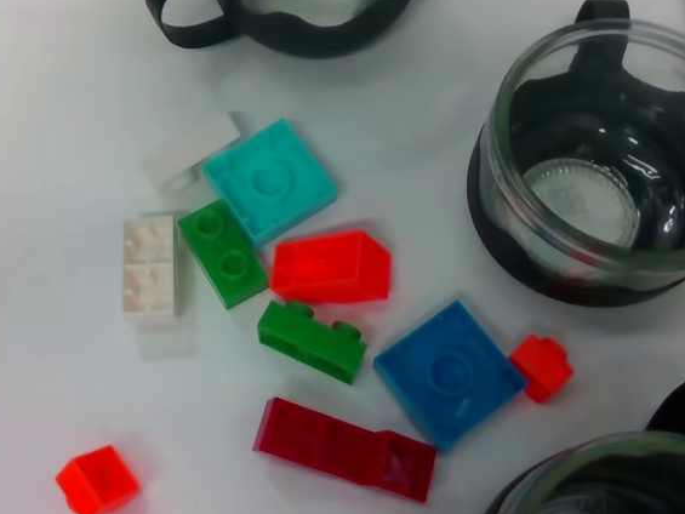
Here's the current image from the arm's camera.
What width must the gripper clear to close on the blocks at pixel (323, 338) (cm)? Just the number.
1.3

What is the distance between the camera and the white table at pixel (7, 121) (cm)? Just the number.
25.2

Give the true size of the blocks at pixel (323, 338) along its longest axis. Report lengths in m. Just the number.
0.032

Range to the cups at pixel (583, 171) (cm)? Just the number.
24.2

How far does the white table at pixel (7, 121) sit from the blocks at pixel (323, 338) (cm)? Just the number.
13.3

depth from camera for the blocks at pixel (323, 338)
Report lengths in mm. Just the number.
212

